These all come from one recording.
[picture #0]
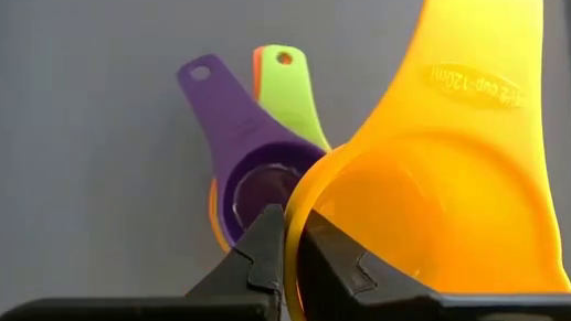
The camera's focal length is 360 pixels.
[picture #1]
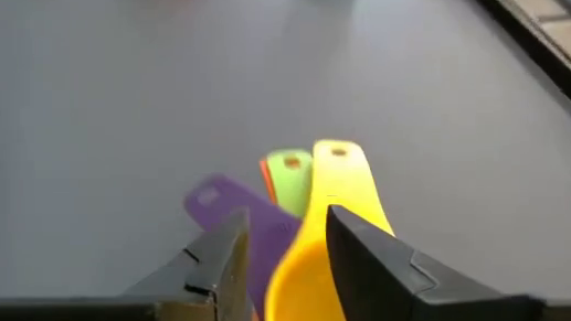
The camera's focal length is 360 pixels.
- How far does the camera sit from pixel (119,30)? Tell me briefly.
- 0.311 m.
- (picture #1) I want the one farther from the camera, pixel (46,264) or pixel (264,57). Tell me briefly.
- It would be pixel (264,57).
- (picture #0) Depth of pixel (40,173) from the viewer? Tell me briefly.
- Somewhere near 0.214 m.
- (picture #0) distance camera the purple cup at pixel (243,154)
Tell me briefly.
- It's roughly 0.189 m from the lens.
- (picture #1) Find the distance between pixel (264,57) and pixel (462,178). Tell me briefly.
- It comes to 0.182 m.
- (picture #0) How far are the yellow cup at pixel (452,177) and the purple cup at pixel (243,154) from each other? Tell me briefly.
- approx 0.102 m
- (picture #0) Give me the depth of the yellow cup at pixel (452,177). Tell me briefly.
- I'd estimate 0.120 m.
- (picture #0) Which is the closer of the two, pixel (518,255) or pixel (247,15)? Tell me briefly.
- That would be pixel (518,255).
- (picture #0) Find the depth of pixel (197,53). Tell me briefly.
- Roughly 0.250 m.
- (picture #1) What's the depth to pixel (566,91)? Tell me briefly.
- Roughly 0.338 m from the viewpoint.
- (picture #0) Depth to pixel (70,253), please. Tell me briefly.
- Around 0.212 m.
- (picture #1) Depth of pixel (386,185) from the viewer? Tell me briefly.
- Somewhere near 0.256 m.
